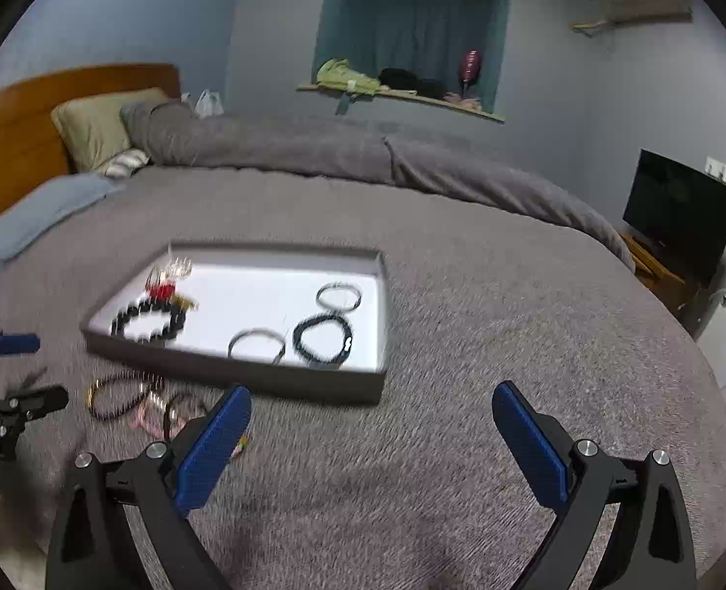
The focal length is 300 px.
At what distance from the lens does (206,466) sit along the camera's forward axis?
0.068 meters

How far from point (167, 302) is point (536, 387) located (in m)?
0.378

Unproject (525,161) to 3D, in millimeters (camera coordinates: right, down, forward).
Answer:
(1313, -1096, 2019)

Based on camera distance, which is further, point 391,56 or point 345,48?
point 391,56

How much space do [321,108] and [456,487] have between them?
8.024 ft

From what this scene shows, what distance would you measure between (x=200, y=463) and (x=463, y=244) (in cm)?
49.3

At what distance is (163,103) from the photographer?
0.886 m

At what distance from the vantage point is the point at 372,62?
2173mm

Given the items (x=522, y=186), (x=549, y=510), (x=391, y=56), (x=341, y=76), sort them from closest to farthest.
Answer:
(x=549, y=510)
(x=522, y=186)
(x=341, y=76)
(x=391, y=56)

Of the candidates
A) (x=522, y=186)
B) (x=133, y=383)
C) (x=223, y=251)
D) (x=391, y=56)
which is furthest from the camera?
(x=391, y=56)

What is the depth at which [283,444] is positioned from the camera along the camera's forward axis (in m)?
0.170

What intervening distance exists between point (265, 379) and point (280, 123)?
122.9cm

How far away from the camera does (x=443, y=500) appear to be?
150 millimetres

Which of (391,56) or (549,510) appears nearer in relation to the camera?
(549,510)

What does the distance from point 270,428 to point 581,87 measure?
2942 millimetres

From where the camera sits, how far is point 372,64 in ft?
7.173

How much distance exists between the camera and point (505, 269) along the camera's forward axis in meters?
0.427

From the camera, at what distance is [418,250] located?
44.7cm

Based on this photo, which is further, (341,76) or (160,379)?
(341,76)

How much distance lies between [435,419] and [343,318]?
13.0cm

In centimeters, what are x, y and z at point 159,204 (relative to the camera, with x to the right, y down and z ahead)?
(-46.4, -20.9, 55.2)

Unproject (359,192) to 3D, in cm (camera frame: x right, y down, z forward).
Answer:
(-0.8, -24.4, 68.9)

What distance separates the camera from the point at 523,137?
75.49 inches
